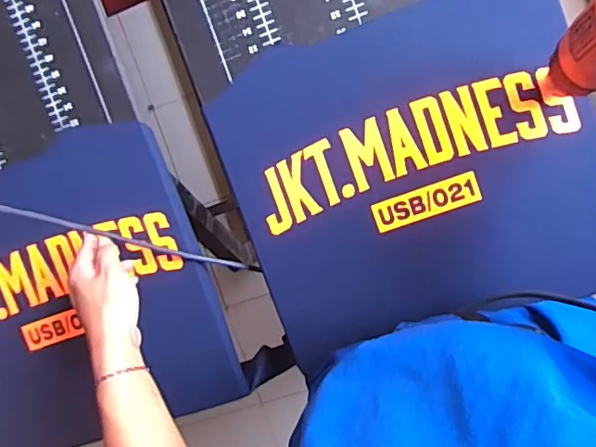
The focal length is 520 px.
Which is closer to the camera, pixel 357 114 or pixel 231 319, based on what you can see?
pixel 357 114

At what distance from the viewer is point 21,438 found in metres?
0.78

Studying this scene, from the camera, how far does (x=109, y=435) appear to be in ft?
1.59

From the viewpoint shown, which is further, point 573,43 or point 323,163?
point 323,163

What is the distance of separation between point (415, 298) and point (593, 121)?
0.891 feet

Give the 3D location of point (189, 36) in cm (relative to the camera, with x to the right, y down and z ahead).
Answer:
(-12.1, -21.3, 60.8)

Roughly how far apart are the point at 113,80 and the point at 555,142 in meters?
0.51

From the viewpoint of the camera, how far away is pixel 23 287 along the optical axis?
2.352 ft

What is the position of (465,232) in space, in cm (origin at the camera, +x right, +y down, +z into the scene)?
(18.9, 1.0, 56.5)

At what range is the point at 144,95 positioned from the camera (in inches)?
64.25

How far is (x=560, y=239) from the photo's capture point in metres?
0.54

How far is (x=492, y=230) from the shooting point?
55.8 centimetres

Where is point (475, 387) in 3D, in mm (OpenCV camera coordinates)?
(121, 112, 342)

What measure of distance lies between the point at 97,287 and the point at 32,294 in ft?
0.76

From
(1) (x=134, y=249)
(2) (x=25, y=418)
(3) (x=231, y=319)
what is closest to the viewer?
(1) (x=134, y=249)

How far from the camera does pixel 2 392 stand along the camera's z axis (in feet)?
2.54

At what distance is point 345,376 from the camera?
449mm

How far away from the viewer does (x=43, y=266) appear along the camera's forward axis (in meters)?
0.69

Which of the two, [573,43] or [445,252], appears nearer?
[573,43]

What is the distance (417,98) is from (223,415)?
1280 millimetres

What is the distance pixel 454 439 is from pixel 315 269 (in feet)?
0.99

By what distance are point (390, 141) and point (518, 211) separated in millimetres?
161

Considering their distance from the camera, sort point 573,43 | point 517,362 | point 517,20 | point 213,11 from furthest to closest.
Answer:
point 213,11 > point 517,20 > point 573,43 > point 517,362
